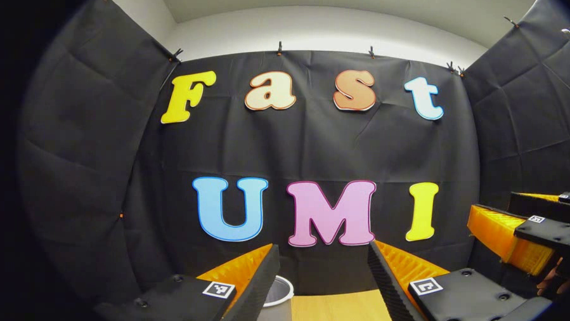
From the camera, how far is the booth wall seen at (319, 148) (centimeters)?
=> Approximately 75.8 centimeters.
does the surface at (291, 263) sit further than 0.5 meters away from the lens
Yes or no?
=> Yes.
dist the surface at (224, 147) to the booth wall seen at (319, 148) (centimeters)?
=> Approximately 37.9 centimeters.
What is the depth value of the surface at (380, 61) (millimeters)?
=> Approximately 823 millimeters.
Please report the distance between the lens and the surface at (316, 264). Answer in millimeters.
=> Approximately 695 millimeters.
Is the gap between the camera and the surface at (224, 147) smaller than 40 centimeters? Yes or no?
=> No.
